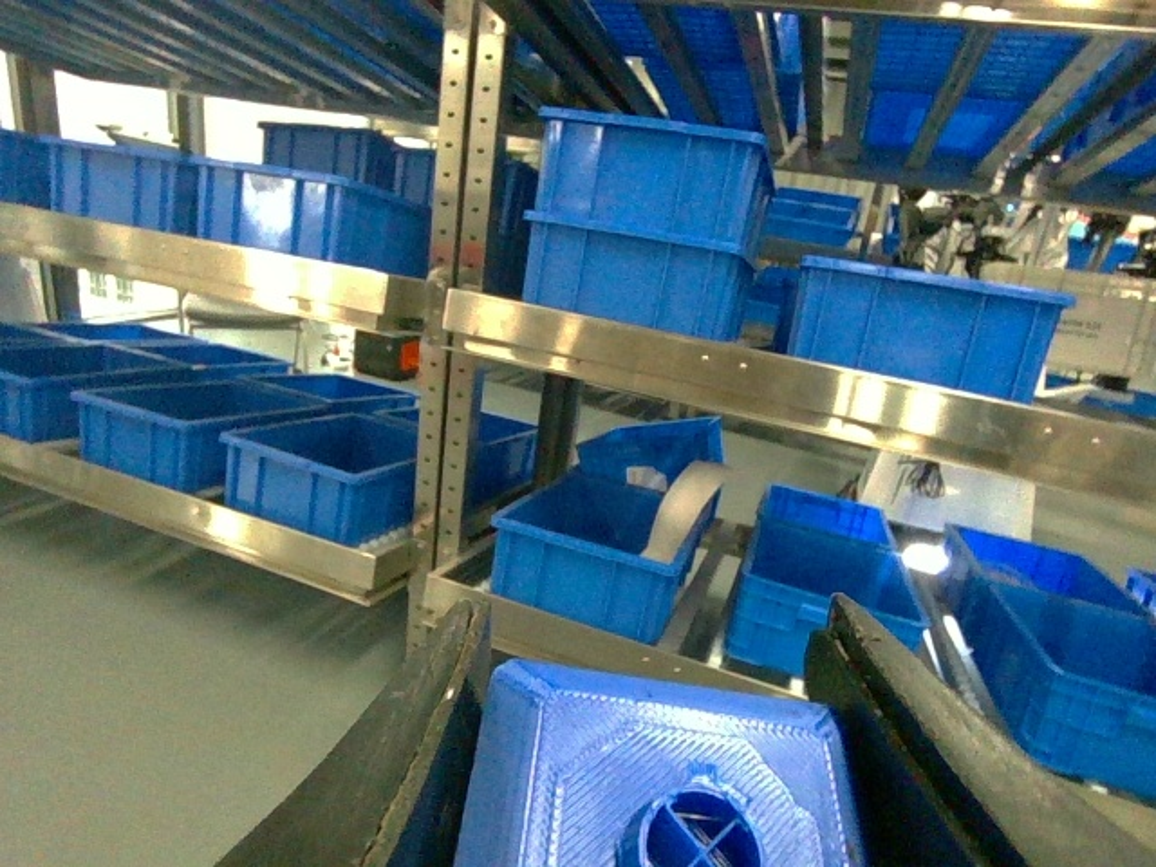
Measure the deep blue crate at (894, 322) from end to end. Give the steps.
Actual size ~ 34.0 cm
Edges: (794, 306), (1046, 348)
Size in the image = sqrt((1046 - 794)**2 + (348 - 306)**2) = 255 px
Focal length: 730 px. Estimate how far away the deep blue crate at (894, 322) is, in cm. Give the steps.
Depth = focal length * actual size / size in the image = 730 * 34.0 / 255 = 97.3 cm
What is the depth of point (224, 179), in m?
1.378
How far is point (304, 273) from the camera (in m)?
1.319
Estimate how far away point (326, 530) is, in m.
1.524
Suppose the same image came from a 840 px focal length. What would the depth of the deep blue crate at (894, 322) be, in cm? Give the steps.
Depth = focal length * actual size / size in the image = 840 * 34.0 / 255 = 112.0 cm
